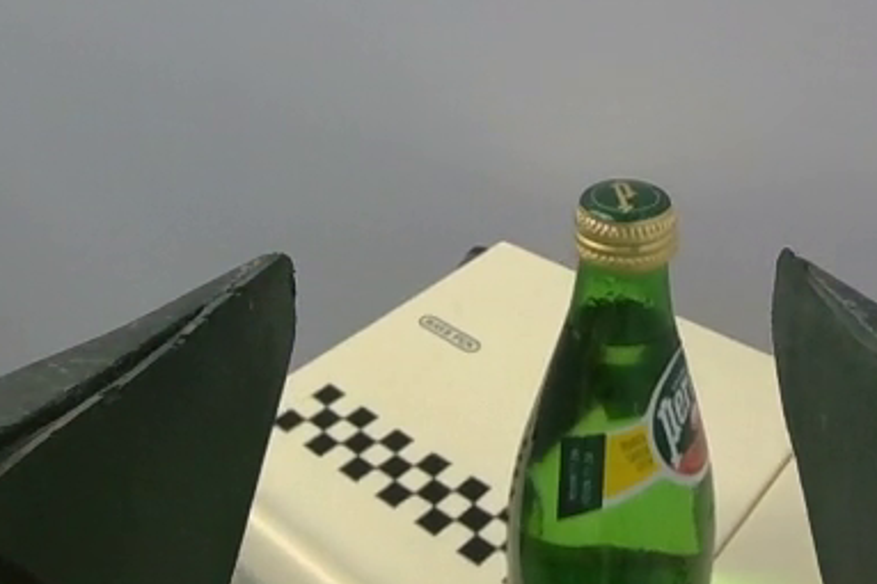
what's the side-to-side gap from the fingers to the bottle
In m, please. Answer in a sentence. With respect to the gripper tips, the lateral displacement of the bottle is 0.020 m right.
